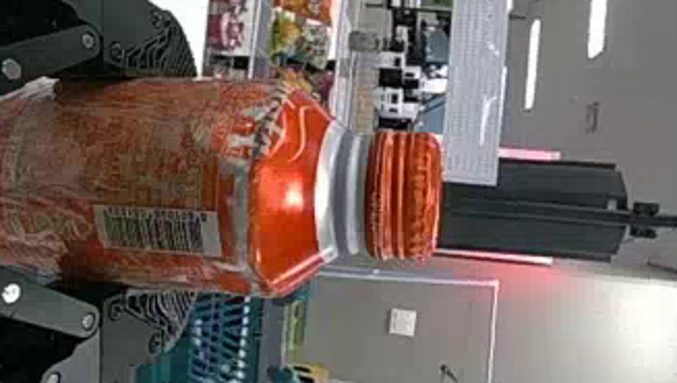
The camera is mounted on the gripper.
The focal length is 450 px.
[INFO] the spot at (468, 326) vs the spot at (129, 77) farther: the spot at (468, 326)
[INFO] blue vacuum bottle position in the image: not in frame
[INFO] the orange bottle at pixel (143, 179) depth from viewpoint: 0.126 meters
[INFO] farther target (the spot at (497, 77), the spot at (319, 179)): the spot at (497, 77)
